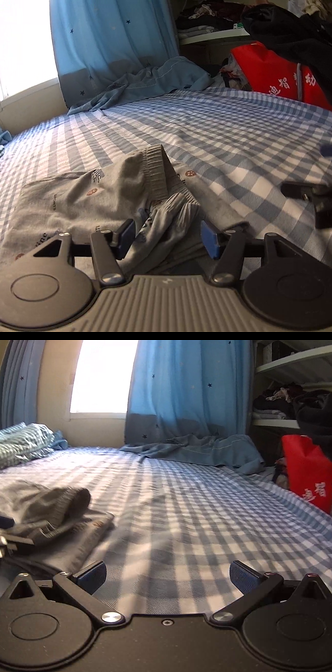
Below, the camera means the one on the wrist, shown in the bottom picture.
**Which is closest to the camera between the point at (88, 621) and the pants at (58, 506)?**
the point at (88, 621)

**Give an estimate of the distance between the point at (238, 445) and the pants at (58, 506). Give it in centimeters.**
117.3 centimeters

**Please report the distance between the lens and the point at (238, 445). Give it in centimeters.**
115.0 centimeters

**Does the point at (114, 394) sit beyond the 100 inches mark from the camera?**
no

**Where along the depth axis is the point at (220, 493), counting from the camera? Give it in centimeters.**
56.8 centimeters

